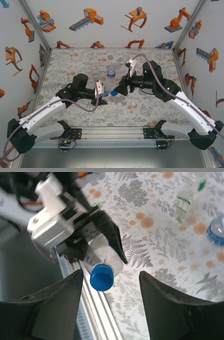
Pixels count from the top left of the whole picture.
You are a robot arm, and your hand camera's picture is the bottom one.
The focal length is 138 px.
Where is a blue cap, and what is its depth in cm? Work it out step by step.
Position in the image: (101, 277)
Endpoints: (101, 263), (101, 291)
Size in the image = 291 − 263 = 28 px
Actual size ≈ 3.5 cm
Depth = focal length × actual size / size in the image = 138 × 3.5 / 28 = 17.2 cm
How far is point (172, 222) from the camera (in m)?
0.47
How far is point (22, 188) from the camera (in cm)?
21.4
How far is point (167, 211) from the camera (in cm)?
49.1
